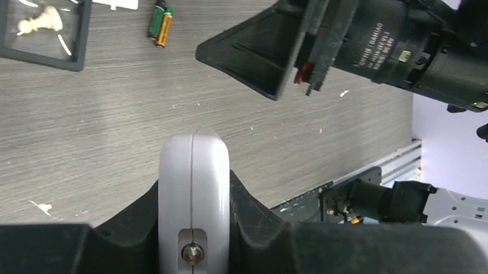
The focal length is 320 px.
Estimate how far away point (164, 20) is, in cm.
33.6
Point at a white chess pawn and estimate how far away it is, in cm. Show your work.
Location: (48, 20)
Edges: (20, 21), (60, 17)
Size in pixels = sqrt((60 - 20)**2 + (21 - 17)**2) = 40 px
True size ~ 3.2 cm
Depth = focal length * true size / size in pixels = 320 * 3.2 / 40 = 25.6 cm
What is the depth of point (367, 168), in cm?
63.5
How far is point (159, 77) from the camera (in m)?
0.35
